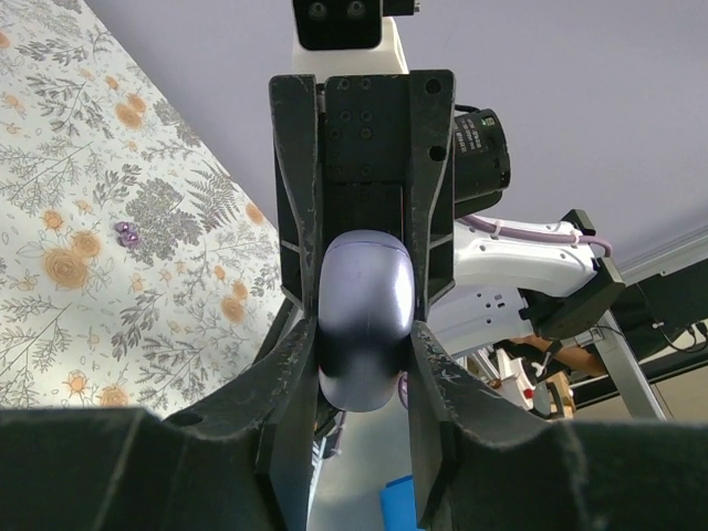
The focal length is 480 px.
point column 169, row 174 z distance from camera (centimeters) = 68.0
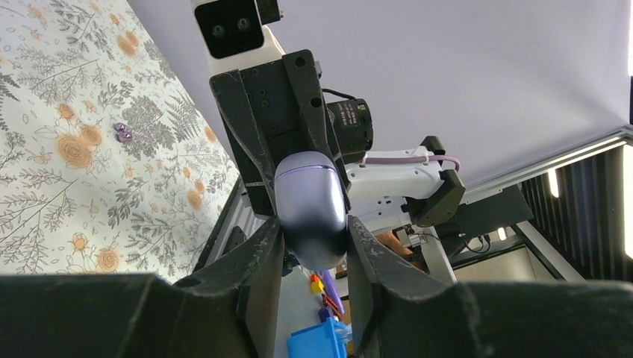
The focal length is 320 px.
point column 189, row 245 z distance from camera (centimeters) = 52.4
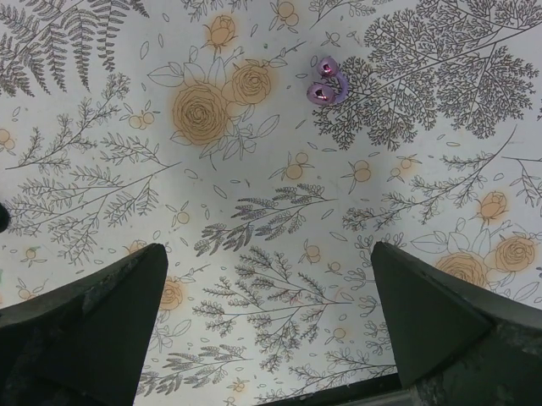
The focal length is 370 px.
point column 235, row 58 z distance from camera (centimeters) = 24.9
